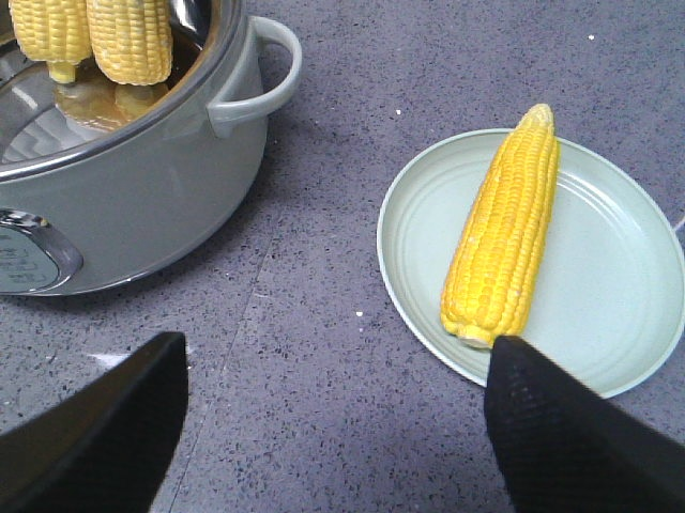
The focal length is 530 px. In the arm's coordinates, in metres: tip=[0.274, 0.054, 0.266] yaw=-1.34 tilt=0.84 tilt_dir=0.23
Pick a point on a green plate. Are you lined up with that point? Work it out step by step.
Green plate: pixel (605, 320)
Going straight down, the gripper lands at: (333, 457)
Gap right in the image ≈ 0.172 m
Gap up in the image ≈ 0.083 m
Image right, in the arm's axes = (cos(yaw), sin(yaw)) = (cos(-1.34), sin(-1.34)) = (0.229, -0.973)
Image up, in the arm's axes = (-sin(yaw), cos(yaw)) = (0.973, 0.229)
Move = gap right × image right + gap up × image up = 0.172 × (0.229, -0.973) + 0.083 × (0.973, 0.229) = (0.120, -0.148) m
Goal = tip + move = (0.274, 0.054) + (0.120, -0.148) = (0.394, -0.094) m
Distance to move = √(0.120² + (-0.148)²) = 0.191 m
Lined up (within 0.02 m)? 0.191 ≥ 0.02, so no
